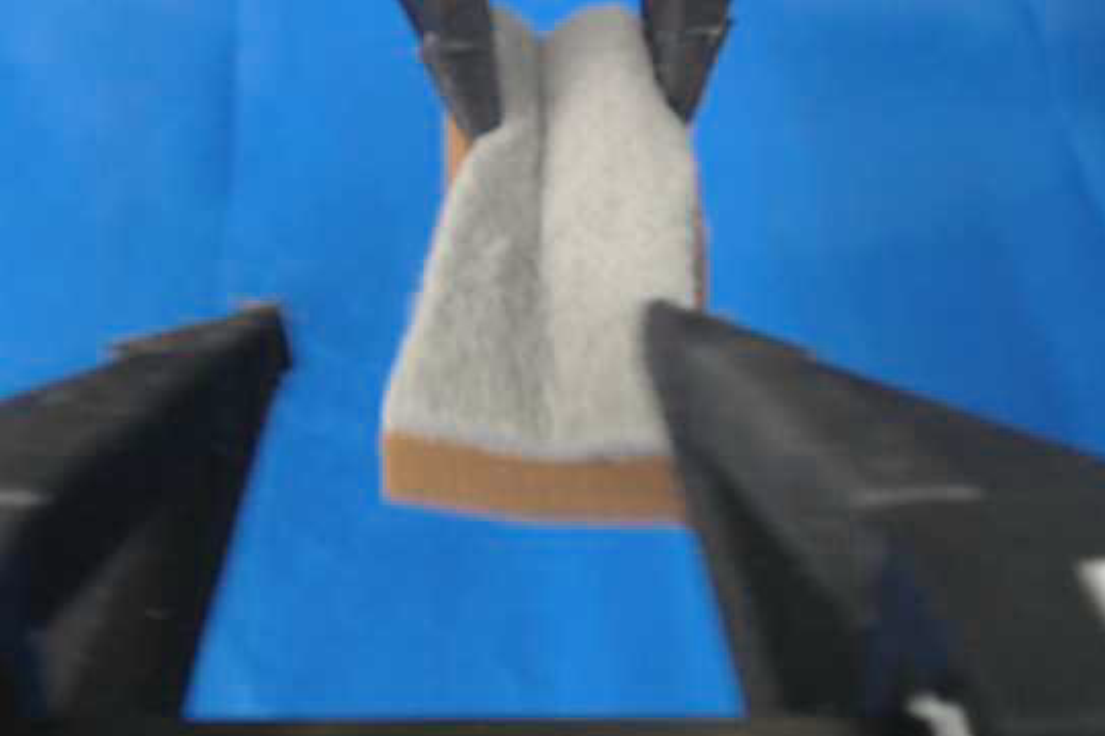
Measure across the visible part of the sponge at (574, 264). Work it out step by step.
Physical size: about 4.8 cm
Opposite edges: (431, 252), (702, 276)
Size in pixels = sqrt((702 - 431)^2 + (276 - 252)^2) = 272 px
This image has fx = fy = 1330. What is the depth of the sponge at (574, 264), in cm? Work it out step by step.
Depth = focal length * physical size / size in pixels = 1330 * 4.8 / 272 = 23.5 cm
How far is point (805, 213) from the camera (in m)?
0.428
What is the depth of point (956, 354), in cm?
39.1
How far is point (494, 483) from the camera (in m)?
0.226
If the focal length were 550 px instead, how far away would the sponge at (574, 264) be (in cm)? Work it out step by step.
Depth = focal length * physical size / size in pixels = 550 * 4.8 / 272 = 9.7 cm
